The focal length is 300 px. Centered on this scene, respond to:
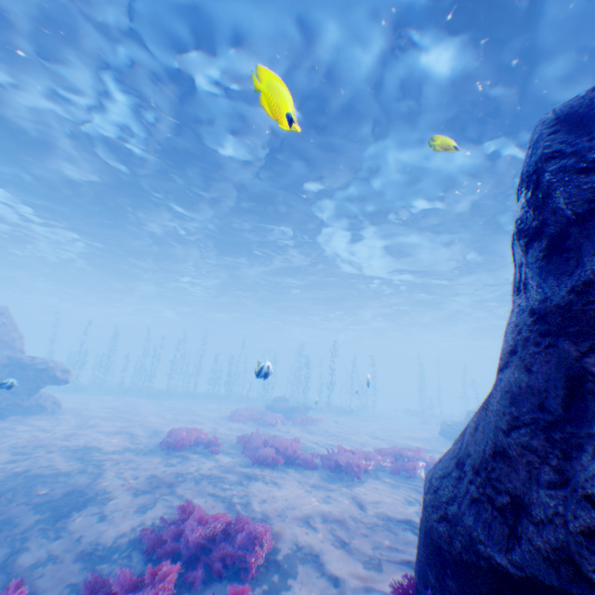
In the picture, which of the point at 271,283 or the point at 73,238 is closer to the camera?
the point at 73,238

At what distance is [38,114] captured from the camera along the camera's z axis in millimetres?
12367

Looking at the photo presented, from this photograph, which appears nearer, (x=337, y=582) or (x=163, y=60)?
(x=337, y=582)

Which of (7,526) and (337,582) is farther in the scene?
(7,526)

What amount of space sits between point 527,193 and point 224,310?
4569 centimetres

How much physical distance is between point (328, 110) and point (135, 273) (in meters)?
28.9

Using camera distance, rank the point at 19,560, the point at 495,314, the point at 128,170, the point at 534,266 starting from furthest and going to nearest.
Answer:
the point at 495,314, the point at 128,170, the point at 19,560, the point at 534,266

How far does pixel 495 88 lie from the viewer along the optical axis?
967cm

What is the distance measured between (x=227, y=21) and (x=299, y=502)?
13.4 metres

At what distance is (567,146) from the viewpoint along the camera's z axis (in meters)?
2.89

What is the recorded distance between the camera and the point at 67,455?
393 inches

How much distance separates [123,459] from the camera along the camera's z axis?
10.0m

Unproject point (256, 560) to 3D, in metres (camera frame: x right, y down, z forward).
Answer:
(-0.73, 4.62, 5.24)

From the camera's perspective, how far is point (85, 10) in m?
8.55

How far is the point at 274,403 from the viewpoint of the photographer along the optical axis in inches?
1000

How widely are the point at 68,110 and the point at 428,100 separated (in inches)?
547

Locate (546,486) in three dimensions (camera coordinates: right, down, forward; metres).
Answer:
(1.91, 1.45, 2.28)

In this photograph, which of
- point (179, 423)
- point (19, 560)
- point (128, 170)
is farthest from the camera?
point (179, 423)

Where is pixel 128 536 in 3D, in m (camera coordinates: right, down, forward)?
(-3.46, 4.91, 6.10)

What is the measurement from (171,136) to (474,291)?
28.0 m

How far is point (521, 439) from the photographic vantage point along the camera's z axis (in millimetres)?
2654

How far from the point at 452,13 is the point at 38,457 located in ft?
58.1

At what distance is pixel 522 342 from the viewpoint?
312cm
